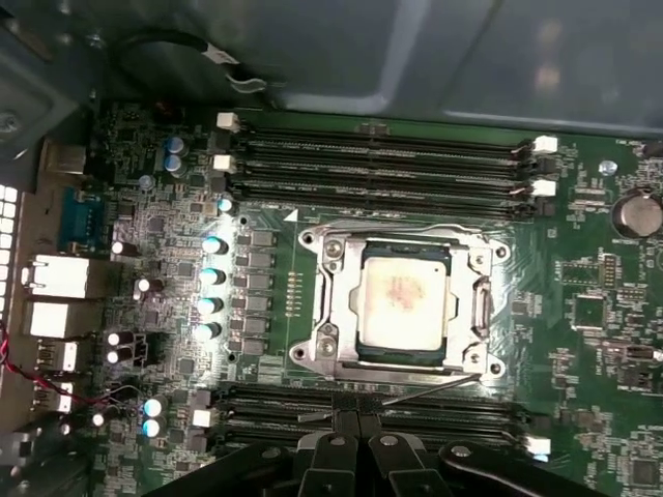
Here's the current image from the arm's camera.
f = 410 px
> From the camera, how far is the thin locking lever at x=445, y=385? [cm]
Looks like 19.3 cm.
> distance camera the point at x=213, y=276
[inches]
Maybe 7.5 in.
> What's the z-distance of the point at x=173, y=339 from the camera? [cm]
Around 19.7 cm.
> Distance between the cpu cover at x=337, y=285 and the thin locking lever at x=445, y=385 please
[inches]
Around 2.8 in, point to point.
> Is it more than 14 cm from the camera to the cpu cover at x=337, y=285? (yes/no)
yes
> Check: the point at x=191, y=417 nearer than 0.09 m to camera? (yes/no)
no
